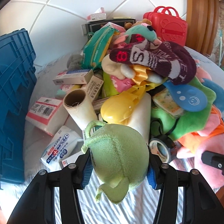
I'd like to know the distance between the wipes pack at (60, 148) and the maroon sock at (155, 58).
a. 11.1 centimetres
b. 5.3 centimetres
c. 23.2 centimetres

c. 23.2 centimetres

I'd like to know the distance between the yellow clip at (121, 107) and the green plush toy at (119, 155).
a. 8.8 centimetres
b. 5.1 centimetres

a. 8.8 centimetres

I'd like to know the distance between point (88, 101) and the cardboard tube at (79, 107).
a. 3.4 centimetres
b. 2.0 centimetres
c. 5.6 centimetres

b. 2.0 centimetres

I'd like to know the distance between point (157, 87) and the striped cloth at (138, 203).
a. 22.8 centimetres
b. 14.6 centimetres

a. 22.8 centimetres

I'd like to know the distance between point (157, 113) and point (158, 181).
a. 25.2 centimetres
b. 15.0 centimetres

b. 15.0 centimetres

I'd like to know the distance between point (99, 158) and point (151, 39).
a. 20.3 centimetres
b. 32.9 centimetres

b. 32.9 centimetres

